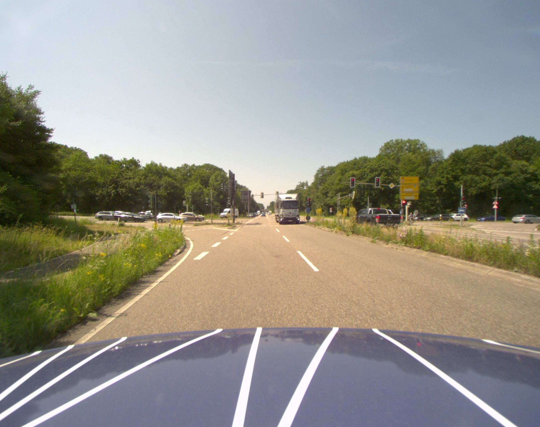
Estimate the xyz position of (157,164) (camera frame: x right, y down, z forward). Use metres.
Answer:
(-34.17, -14.64, 66.63)

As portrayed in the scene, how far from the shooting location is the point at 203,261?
310 inches

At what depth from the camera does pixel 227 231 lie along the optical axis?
67.9ft

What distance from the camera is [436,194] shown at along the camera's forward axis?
5741 centimetres

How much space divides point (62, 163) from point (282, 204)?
73.0 ft

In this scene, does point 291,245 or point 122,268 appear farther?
point 291,245

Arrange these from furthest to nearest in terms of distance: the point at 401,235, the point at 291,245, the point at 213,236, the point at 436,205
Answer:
the point at 436,205
the point at 213,236
the point at 291,245
the point at 401,235

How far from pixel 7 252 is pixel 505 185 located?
270 ft

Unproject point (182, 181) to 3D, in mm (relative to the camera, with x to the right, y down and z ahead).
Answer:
(-29883, -10659, 74862)

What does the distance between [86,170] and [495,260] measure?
7039 cm

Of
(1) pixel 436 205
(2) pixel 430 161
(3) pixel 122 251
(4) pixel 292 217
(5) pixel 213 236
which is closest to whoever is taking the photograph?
(3) pixel 122 251

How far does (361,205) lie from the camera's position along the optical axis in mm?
67855

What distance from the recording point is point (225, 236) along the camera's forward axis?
1598 centimetres

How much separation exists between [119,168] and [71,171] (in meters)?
10.3

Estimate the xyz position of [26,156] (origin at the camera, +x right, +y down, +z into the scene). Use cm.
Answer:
(-1681, -389, 1475)

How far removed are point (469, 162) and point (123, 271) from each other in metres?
80.6

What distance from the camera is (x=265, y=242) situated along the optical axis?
12.4 meters

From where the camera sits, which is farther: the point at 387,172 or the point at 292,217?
the point at 387,172

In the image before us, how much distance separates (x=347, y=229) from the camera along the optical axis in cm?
1423

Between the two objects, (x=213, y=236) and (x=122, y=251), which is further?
(x=213, y=236)

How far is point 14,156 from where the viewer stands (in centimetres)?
1443

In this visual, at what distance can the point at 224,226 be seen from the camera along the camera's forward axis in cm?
2442

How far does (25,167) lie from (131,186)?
1629 inches
